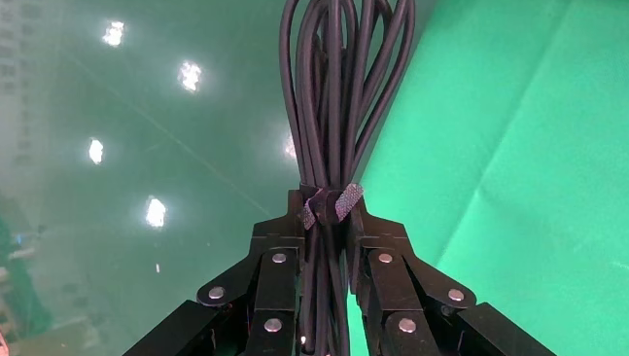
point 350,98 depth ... 15.0 cm.
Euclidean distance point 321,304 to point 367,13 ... 10.4 cm.
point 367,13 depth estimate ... 14.4 cm.
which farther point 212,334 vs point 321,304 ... Point 321,304.
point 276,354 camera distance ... 8.3 cm.
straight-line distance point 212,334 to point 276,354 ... 1.9 cm.
